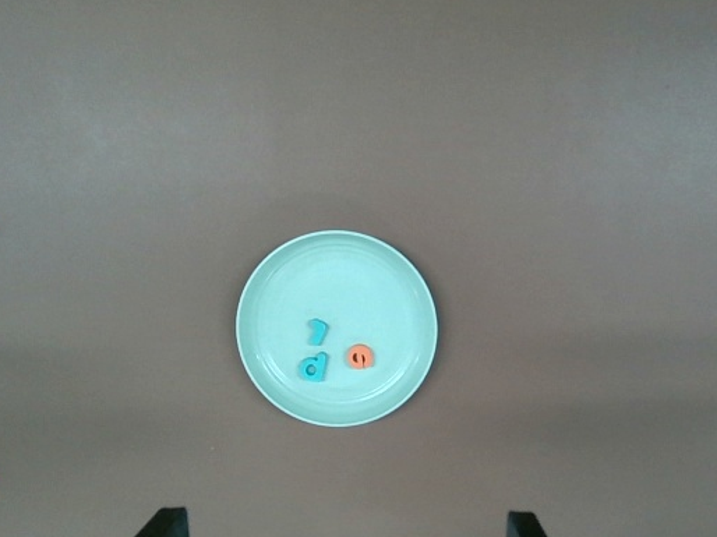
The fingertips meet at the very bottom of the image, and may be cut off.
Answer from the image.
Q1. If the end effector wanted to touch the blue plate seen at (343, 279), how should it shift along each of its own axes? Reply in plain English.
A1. Approximately 0.030 m to the left, 0.063 m up and 0.388 m forward.

